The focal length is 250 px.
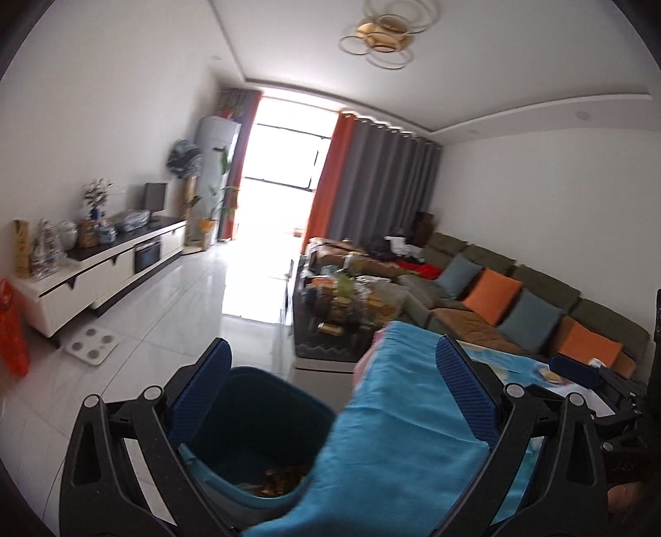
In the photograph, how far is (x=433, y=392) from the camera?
0.332 metres

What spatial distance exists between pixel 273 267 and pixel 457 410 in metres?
3.001

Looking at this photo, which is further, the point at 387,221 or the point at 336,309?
the point at 387,221

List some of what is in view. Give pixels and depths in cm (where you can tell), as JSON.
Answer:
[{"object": "orange bag", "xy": [13, 326]}, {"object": "cluttered coffee table", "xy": [343, 306], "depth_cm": 118.3}, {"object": "blue cloth", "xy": [397, 430], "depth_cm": 24.7}, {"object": "teal trash bin", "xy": [265, 417], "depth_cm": 36.1}, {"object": "white scale", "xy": [93, 345]}]

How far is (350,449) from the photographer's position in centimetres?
20.9

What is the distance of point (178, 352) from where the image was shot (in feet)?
3.925

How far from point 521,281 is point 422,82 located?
2232 millimetres

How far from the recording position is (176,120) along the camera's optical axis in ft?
7.146

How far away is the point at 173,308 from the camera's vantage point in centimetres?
161.2

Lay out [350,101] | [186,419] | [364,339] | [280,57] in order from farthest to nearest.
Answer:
[350,101], [280,57], [364,339], [186,419]

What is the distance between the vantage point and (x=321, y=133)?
3.709m

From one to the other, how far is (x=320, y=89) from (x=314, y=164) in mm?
1251

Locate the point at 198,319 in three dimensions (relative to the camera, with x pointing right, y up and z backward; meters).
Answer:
(-0.954, -0.377, -1.610)

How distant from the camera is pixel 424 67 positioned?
1.737 m

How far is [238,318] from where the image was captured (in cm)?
179.2

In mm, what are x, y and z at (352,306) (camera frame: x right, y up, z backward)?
(99, -190, -1202)

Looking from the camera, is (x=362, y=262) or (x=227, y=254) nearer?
(x=362, y=262)

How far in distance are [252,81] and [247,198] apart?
6.246ft
